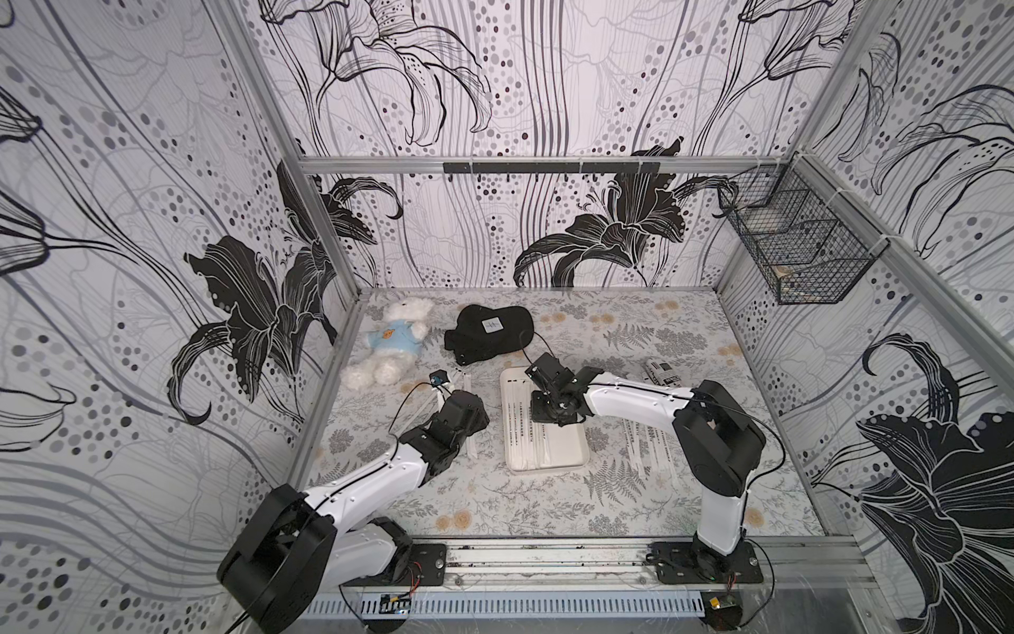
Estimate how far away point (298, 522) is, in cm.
45.8
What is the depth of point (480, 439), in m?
0.924
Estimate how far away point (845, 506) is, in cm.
80.1
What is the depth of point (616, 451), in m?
0.904
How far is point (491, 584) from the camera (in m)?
0.741
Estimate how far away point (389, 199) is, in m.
1.035
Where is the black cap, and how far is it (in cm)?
(480, 333), 108.7 cm
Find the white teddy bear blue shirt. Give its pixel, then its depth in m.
(392, 354), 1.002 m
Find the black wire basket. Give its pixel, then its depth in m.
(797, 231), 0.906 m
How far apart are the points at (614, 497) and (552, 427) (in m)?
0.202
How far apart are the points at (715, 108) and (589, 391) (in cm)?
71.2
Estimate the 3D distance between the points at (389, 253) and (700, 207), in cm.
90.7
